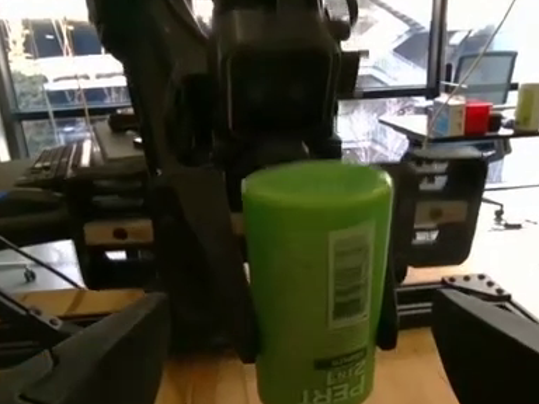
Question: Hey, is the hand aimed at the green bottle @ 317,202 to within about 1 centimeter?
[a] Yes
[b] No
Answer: b

